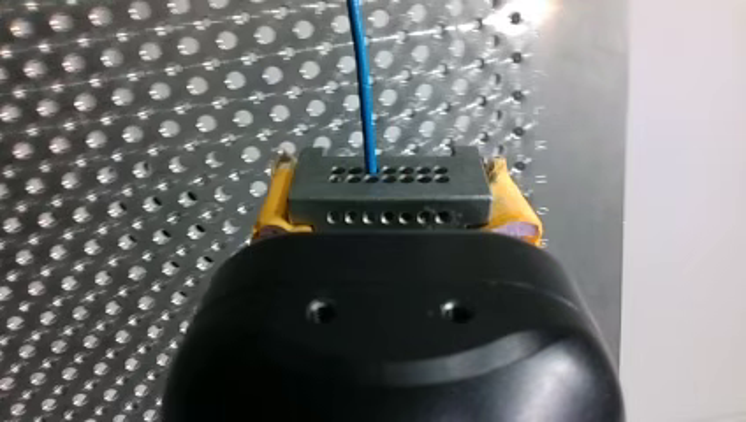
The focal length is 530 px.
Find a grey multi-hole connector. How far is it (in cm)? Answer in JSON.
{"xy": [426, 192], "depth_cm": 11.3}
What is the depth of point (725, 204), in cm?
33.3
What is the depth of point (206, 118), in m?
0.29
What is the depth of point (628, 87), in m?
0.30
